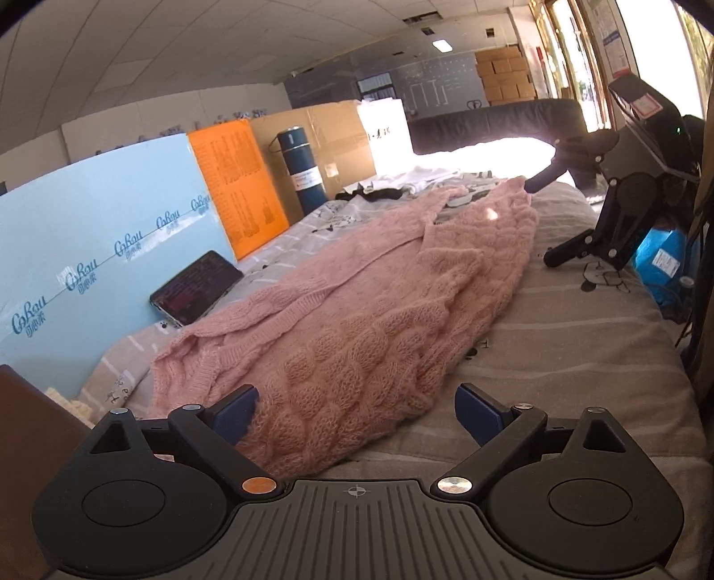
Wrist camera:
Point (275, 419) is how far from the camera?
6.7 inches

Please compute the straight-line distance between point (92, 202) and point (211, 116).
207.1 inches

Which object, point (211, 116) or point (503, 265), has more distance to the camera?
Point (211, 116)

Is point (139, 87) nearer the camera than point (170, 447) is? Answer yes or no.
No

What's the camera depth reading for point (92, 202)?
12.1 inches

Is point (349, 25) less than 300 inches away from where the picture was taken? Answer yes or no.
Yes

